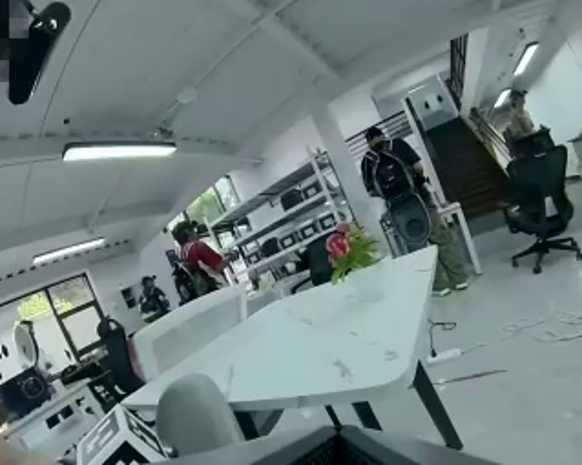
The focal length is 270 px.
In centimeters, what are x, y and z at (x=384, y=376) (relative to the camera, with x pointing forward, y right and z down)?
(21.2, 8.1, 12.7)

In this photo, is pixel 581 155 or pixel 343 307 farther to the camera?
pixel 581 155

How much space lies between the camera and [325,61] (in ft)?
10.374

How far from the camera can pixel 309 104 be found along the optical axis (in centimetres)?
362.9

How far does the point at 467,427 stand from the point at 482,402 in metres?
0.158

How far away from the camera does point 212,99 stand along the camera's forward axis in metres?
3.120

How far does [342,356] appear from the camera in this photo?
0.300 meters

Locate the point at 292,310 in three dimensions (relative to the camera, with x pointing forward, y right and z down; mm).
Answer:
(757, 2, 219)

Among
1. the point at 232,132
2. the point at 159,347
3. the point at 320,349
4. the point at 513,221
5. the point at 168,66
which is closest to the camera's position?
the point at 320,349

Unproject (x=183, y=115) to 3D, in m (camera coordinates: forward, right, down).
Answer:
(3.175, -1.249, -1.363)

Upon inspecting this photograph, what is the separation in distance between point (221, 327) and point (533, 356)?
1413 mm

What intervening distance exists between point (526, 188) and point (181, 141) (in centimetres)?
380.4

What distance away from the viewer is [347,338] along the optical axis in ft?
1.168

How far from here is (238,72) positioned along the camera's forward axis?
2851mm

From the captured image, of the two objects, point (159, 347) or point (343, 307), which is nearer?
point (343, 307)

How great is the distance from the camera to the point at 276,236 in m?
3.907

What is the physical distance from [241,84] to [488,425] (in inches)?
142.14

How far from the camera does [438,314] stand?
1.899m

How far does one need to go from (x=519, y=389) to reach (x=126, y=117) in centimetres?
376.2

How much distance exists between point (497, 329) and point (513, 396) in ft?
2.056

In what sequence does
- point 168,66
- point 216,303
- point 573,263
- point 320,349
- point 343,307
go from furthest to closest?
point 168,66
point 573,263
point 216,303
point 343,307
point 320,349

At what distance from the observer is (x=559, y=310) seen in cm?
110.3
